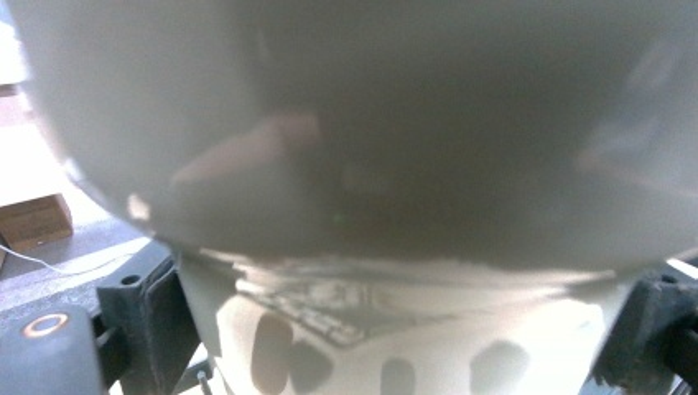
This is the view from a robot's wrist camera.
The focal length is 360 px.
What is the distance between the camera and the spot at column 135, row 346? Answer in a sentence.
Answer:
That's 65 millimeters.
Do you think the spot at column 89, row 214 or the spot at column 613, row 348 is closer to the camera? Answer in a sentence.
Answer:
It looks like the spot at column 613, row 348 is nearer.
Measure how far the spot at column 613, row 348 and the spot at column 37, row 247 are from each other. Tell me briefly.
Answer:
Approximately 1942 millimeters.
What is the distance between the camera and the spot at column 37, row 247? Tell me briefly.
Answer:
Estimated at 1464 millimeters.
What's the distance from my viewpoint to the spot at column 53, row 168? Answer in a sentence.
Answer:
It's about 1144 millimeters away.
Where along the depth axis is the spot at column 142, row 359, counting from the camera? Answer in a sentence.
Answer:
I'd estimate 67 millimeters.
